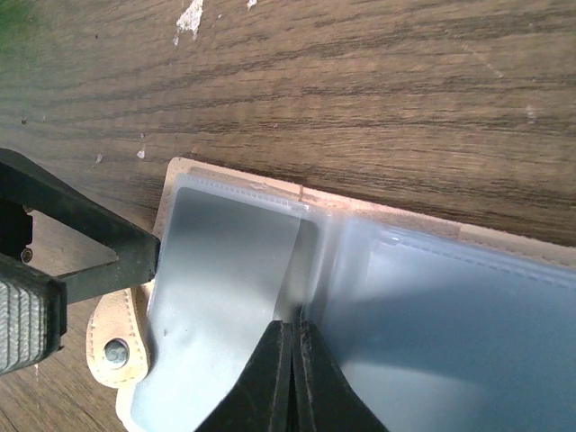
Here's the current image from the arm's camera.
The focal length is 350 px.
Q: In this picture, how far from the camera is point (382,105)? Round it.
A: 4 inches
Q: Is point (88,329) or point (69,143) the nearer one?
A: Point (88,329)
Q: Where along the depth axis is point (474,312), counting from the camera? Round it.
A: 3 inches
